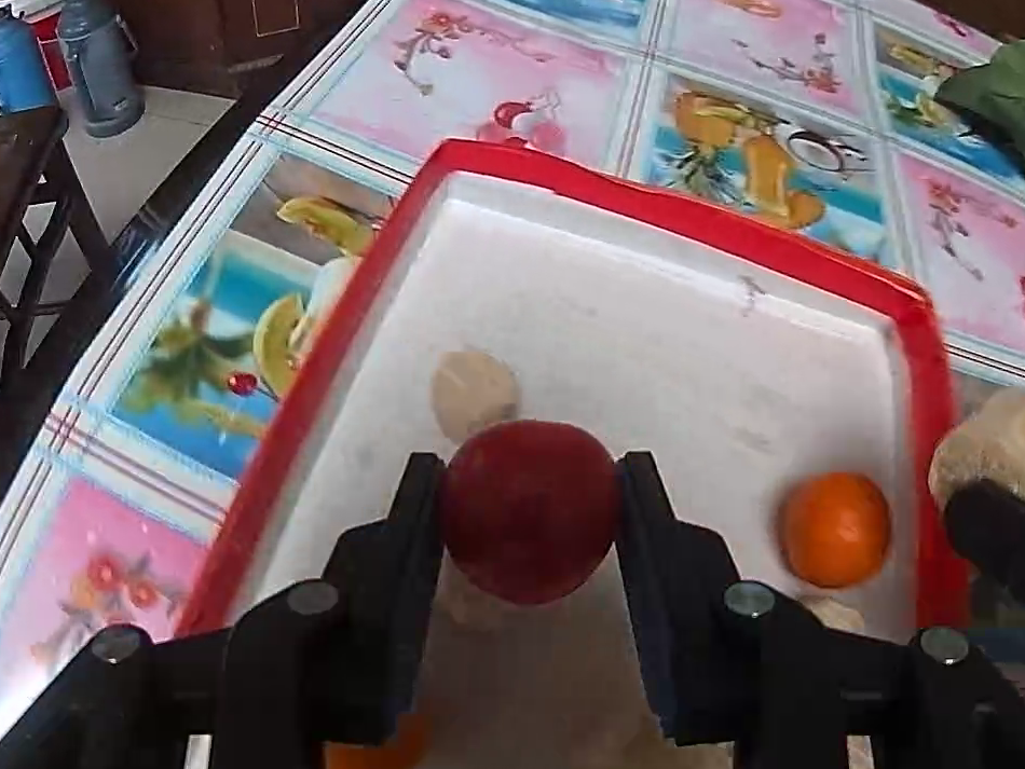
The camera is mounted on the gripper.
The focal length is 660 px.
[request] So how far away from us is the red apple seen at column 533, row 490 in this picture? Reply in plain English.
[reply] 4.0 inches.
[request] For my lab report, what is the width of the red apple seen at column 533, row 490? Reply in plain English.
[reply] That'd be about 1.2 inches.
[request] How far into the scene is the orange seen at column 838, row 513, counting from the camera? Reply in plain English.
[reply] Somewhere near 6.3 inches.
